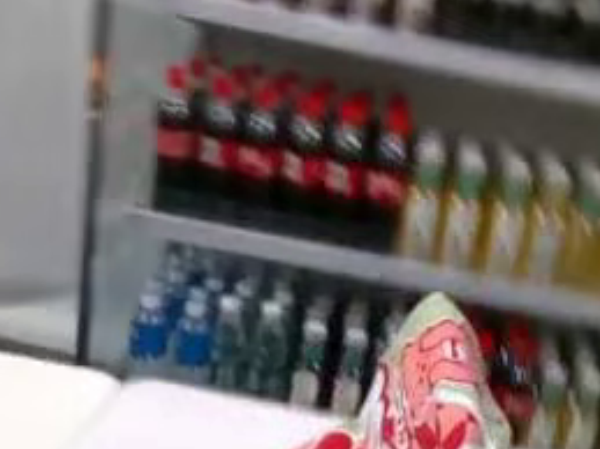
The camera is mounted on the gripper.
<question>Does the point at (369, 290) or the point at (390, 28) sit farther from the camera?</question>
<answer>the point at (369, 290)</answer>
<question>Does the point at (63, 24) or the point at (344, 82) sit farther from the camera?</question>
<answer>the point at (63, 24)</answer>
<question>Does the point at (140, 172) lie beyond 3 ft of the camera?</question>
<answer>yes</answer>
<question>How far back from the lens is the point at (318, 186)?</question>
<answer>about 4.3 ft</answer>
